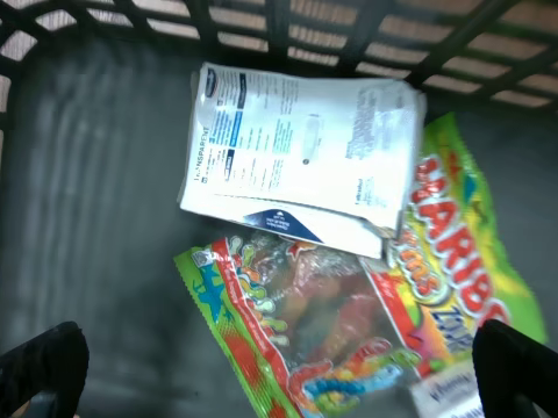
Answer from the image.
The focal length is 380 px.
the depth at the point at 476,315?
About 207 millimetres

am i right that the point at 437,21 is further from camera than the point at 80,117
No

How far is the point at 42,109 from where the picture was taken?
About 222 millimetres

